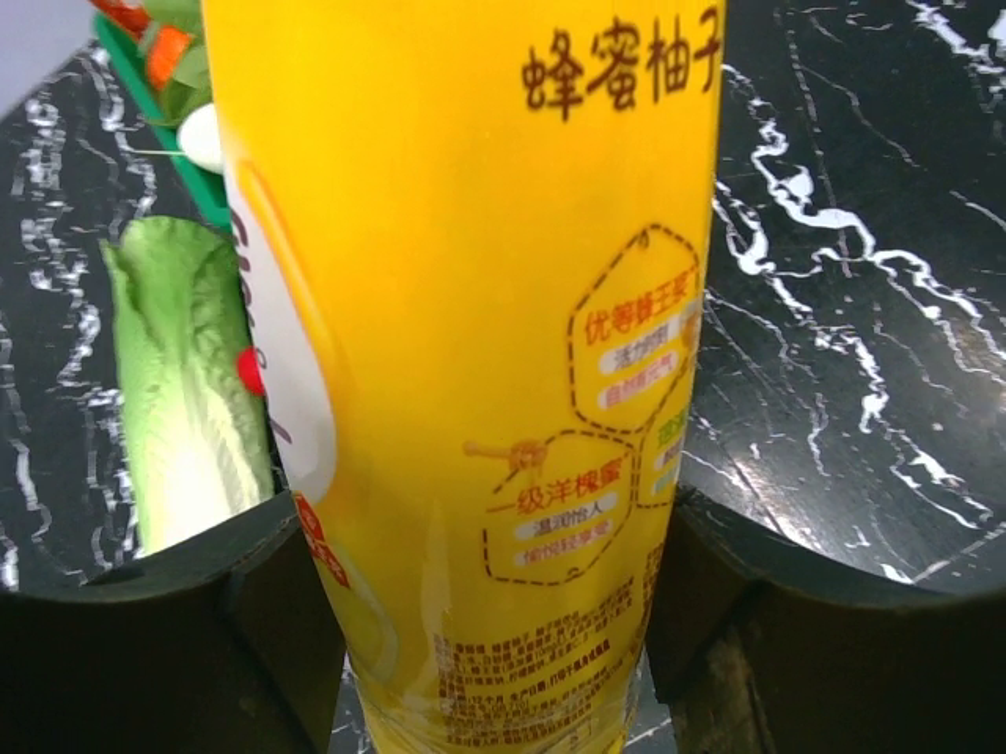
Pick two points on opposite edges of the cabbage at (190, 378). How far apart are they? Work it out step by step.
Physical size ≈ 6.7 cm
Endpoints: (122, 390), (237, 371)
Size in pixels = sqrt((237 - 122)^2 + (390 - 371)^2) = 117 px
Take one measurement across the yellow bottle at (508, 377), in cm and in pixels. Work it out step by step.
Physical size ≈ 5.4 cm
Endpoints: (264, 377), (692, 377)
Size in pixels = 692 - 264 = 428 px
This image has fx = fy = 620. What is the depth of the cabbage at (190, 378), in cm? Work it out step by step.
Distance = focal length * physical size / size in pixels = 620 * 6.7 / 117 = 35.5 cm
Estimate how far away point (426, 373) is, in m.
0.064
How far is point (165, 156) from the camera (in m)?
0.497
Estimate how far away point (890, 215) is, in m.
0.329
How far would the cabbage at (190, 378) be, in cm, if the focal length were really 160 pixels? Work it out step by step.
Distance = focal length * physical size / size in pixels = 160 * 6.7 / 117 = 9.2 cm
